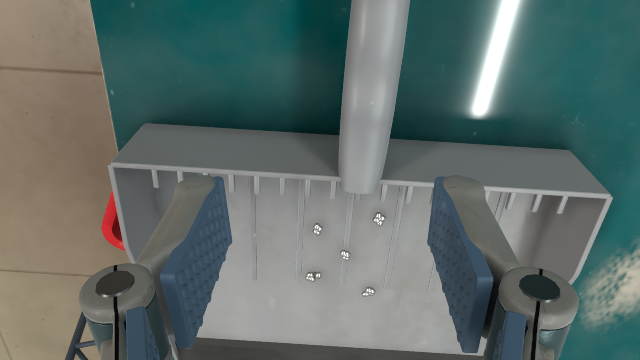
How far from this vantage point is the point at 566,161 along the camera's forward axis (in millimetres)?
253

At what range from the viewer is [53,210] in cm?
122.8

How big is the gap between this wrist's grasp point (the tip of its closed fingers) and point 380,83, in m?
0.083

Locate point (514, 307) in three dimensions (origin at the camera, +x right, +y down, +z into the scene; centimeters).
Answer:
(3.9, 2.5, 9.3)

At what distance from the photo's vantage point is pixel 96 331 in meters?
0.097

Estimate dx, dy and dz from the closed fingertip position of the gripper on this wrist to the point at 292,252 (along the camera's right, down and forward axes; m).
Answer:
(-0.020, 0.033, 0.171)

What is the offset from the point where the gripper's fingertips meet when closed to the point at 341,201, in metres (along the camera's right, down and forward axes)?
(0.011, -0.002, 0.150)

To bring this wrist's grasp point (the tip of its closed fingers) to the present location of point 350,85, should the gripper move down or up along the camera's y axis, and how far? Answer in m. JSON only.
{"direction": "up", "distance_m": 0.054}

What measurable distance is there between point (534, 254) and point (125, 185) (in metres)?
0.247

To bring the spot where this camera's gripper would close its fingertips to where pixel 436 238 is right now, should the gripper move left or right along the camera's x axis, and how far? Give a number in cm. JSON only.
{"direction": "right", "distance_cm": 3.1}

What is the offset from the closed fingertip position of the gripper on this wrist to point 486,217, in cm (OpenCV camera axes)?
(4.0, -0.5, -1.6)

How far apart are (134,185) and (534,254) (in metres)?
0.245

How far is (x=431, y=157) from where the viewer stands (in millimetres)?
248

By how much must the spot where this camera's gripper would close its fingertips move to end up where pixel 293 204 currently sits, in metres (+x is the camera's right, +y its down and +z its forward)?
(-0.019, 0.000, 0.152)

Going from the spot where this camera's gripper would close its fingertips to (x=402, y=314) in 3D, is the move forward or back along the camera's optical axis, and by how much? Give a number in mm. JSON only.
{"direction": "forward", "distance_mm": 195}

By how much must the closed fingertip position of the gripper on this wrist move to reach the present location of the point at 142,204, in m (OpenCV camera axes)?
(-0.103, -0.001, 0.132)

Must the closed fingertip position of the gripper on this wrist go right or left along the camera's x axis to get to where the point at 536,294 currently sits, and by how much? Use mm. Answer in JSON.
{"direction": "right", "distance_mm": 41}

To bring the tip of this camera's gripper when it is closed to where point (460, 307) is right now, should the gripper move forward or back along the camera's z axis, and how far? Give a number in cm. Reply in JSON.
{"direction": "back", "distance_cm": 2.3}

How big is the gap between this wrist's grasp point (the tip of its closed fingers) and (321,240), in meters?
0.167

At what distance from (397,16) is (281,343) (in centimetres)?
25.8
